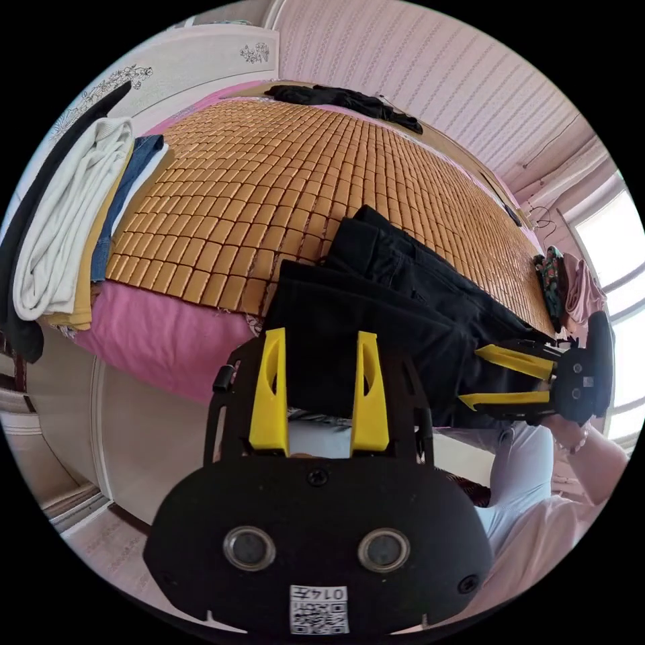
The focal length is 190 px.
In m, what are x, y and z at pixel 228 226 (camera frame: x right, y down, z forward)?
(-0.133, -0.141, 0.219)

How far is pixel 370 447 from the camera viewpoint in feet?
0.20

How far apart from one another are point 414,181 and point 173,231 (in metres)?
0.55

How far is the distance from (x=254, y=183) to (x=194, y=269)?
0.582 ft

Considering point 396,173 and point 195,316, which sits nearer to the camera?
point 195,316

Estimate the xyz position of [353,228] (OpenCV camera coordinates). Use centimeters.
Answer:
(3.8, -13.1, 22.7)

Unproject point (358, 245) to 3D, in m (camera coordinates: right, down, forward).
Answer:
(0.042, -0.105, 0.224)

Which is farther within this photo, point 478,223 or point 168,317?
point 478,223

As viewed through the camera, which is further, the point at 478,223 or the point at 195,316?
the point at 478,223

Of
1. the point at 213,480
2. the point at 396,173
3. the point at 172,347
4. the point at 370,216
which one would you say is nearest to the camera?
the point at 213,480

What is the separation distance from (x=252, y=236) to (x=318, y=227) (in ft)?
0.30

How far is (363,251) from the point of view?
8.78 inches

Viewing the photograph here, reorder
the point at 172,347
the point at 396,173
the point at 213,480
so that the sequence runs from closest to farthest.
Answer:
the point at 213,480 → the point at 172,347 → the point at 396,173

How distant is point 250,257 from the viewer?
0.695ft

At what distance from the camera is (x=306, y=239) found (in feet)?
0.77

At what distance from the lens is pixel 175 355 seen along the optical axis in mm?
176

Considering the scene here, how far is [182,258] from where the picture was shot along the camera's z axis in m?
0.19

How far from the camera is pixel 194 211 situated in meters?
0.21

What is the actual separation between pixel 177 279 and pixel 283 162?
0.976 ft

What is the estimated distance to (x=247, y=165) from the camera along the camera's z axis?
25.6cm

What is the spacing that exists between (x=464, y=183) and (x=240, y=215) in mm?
892

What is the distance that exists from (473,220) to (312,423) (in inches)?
26.97

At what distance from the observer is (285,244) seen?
22.5cm
